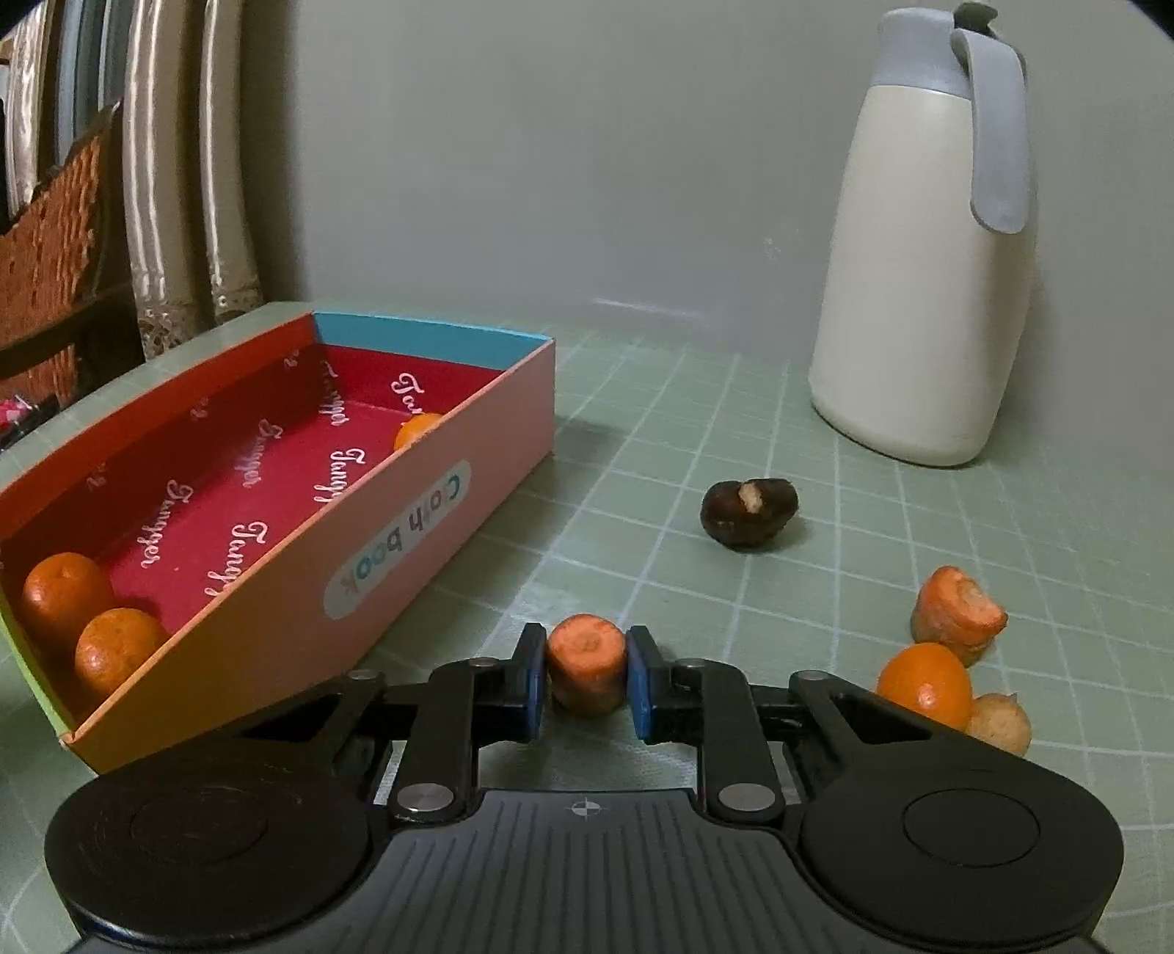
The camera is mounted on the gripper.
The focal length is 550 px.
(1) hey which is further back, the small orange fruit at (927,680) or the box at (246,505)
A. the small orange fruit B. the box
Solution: B. the box
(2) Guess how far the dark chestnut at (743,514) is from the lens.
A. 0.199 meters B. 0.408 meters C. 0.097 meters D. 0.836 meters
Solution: A. 0.199 meters
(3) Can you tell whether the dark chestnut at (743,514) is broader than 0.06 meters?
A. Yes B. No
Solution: B. No
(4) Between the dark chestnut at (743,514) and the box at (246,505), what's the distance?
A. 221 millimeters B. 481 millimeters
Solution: A. 221 millimeters
